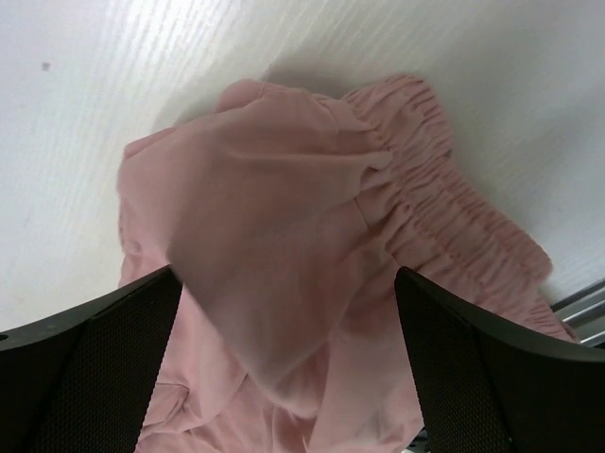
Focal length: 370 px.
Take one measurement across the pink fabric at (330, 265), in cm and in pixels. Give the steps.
Real size ≈ 21.8 cm
Endpoints: (122, 272), (548, 259)
Size in pixels = √((548 - 122)² + (272 - 259)²) = 426 px
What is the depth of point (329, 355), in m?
0.150
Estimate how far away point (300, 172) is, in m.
0.138
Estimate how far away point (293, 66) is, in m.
0.157
